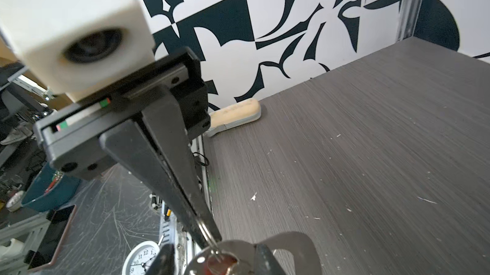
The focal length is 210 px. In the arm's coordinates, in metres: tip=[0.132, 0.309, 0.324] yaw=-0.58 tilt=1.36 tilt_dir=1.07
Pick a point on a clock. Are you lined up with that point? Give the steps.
Clock: at (141, 257)
Spot straight below the gripper: (229, 272)
Error right in the image: about -0.249 m
Error up in the image: about 0.132 m
Image right, in the arm's axes = (cos(yaw), sin(yaw)) = (cos(-0.58), sin(-0.58)) = (0.836, -0.548)
Image up, in the arm's axes = (-sin(yaw), cos(yaw)) = (0.548, 0.836)
Move = error right * image right + error up * image up = -0.249 * (0.836, -0.548) + 0.132 * (0.548, 0.836) = (-0.136, 0.247) m
Goal = tip + move = (0.132, 0.309) + (-0.136, 0.247) = (-0.004, 0.556) m
Length of the move = sqrt((-0.136)^2 + 0.247^2) = 0.282 m
Lined up (within 0.02 m)? 0.282 >= 0.02, so no
